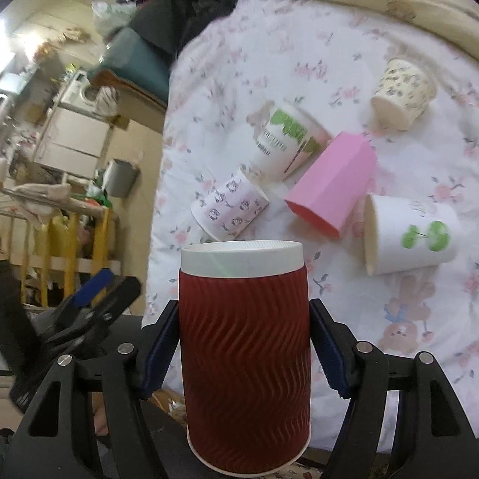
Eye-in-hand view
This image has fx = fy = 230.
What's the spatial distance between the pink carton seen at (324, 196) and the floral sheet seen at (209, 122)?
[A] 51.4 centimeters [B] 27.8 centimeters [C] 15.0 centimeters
B
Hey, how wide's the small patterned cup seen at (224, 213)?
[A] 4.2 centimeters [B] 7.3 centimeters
B
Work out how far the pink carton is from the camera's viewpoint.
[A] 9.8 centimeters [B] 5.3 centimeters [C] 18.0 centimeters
C
